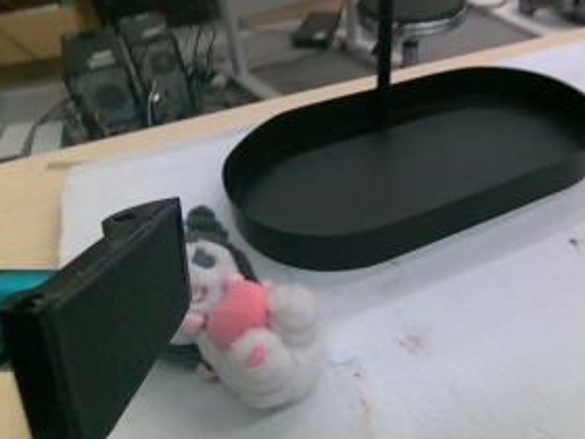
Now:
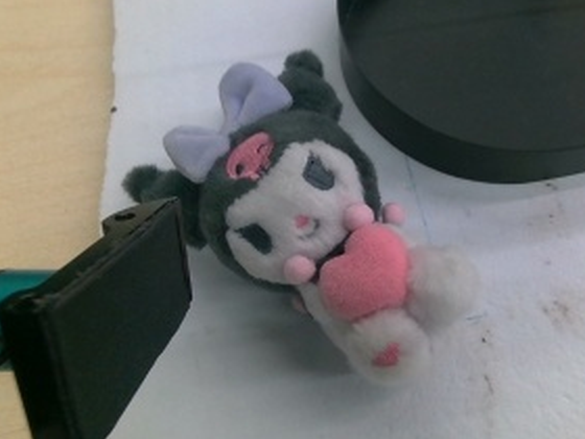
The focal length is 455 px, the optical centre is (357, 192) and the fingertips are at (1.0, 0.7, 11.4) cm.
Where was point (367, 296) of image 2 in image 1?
[237, 318]
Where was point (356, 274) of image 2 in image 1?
[229, 308]
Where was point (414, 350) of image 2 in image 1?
[275, 349]
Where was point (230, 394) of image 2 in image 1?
out of view
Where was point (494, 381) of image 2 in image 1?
[369, 403]
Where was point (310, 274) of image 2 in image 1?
[200, 323]
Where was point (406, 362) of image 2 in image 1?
[269, 359]
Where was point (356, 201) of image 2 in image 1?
[231, 272]
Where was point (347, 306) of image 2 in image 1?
[225, 330]
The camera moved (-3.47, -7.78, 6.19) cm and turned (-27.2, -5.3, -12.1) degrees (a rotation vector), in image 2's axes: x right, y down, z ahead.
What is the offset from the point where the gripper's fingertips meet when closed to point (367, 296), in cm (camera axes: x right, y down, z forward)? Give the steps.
Same point in image 1: (237, 318)
Lens distortion: small
With the camera's turn undone = (237, 318) rotated by (27.2, 5.3, 12.1) degrees = (282, 76)
Disparity in y = 76 - 296 = -220 px
Pixels from centre = 76 - 192 = -116 px
Depth = (focal length × move down - pixels from centre × move ahead) / disparity = (455 × (-7.78) - (-116) × 6.19) / (-220) = (-3539.9 - (-718.04)) / (-220) = -2821.86 / (-220) = 12.8 cm
Right of the camera = (x - centre x) × depth / focal length = (367 - 357) × 12.8 / 455 = 0.3 cm
Down from the camera = (y - centre y) × depth / focal length = (296 - 192) × 12.8 / 455 = 2.9 cm
From the fingertips = (right, down, depth) - fingertips = (0.3, 2.9, 12.8) - (1.0, 0.7, 11.4) = (-0.7, 2.2, 1.4) cm
Would the fingertips close on that exact spot? no
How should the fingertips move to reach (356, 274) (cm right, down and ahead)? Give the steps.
Same point in image 1: (229, 308)
Lens distortion: small
With the camera's turn undone = (229, 308) rotated by (27.2, 5.3, 12.1) degrees = (275, 64)
Disparity in y = 64 - 274 = -210 px
Pixels from centre = 64 - 192 = -128 px
Depth = (focal length × move down - pixels from centre × move ahead) / disparity = (455 × (-7.78) - (-128) × 6.19) / (-210) = (-3539.9 - (-792.32)) / (-210) = -2747.58 / (-210) = 13.1 cm
Right of the camera = (x - centre x) × depth / focal length = (356 - 357) × 13.1 / 455 = 0.0 cm
Down from the camera = (y - centre y) × depth / focal length = (274 - 192) × 13.1 / 455 = 2.4 cm
From the fingertips = (right, down, depth) - fingertips = (0.0, 2.4, 13.1) - (1.0, 0.7, 11.4) = (-1.0, 1.7, 1.7) cm
Would the fingertips close on that exact spot? no
